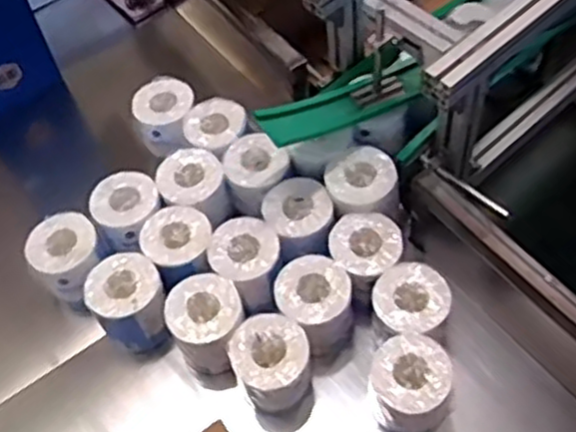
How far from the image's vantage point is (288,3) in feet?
4.144

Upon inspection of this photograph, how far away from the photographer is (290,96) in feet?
3.814

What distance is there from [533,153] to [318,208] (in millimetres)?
1402

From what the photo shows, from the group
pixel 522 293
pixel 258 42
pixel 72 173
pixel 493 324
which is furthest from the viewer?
pixel 72 173

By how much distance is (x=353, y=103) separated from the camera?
40.06 inches

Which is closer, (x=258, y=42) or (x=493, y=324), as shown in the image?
(x=493, y=324)

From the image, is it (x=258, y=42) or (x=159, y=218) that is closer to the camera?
(x=159, y=218)

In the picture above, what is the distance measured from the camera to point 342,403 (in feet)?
3.314

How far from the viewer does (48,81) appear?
4.314 feet

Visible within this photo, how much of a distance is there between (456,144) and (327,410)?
42.0 cm

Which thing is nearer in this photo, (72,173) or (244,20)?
(244,20)

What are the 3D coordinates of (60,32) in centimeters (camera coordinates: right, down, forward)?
(-51.3, -41.4, 163.0)

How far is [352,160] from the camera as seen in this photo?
1.024m

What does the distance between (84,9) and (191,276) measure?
0.940m

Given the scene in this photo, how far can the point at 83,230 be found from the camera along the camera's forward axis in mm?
1017

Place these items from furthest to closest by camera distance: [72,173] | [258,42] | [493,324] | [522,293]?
[72,173] → [258,42] → [493,324] → [522,293]

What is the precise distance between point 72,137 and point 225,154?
0.459m

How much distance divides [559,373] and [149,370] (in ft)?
1.888

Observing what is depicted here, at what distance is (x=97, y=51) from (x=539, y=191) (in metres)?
1.380

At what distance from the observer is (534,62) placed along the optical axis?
7.632 ft

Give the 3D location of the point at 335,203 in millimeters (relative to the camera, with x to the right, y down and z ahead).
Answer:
(67, -18, 1012)

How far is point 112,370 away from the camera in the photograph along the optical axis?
1068 mm

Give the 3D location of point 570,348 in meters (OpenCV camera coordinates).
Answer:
(0.347, 0.163, 0.882)
